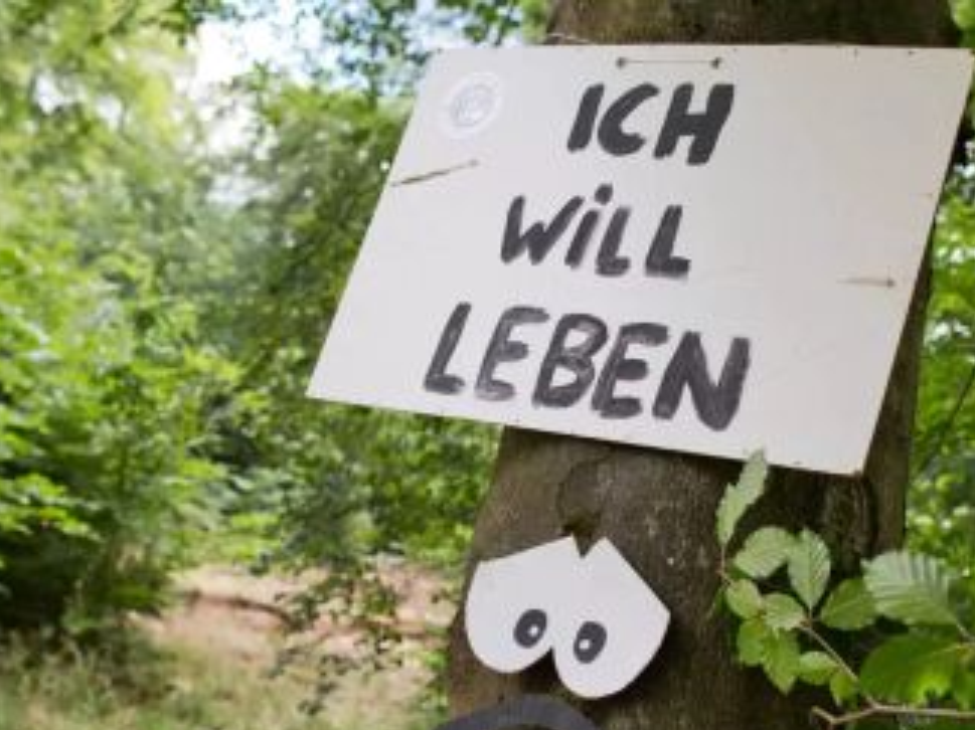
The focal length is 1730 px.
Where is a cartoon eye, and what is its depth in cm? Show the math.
Location: (611, 625)
Edge pixels: (599, 695), (620, 553)
Apparent size = sqrt((620 - 599)^2 + (695 - 553)^2) = 144 px
Actual size ≈ 15.0 cm
Distance from the camera = focal length * actual size / apparent size = 1730 * 15.0 / 144 = 180.2 cm
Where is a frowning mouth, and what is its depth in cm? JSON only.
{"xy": [517, 716], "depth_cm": 181.5}
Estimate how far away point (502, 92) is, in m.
2.212
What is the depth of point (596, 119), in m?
2.107
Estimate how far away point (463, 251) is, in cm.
215.2
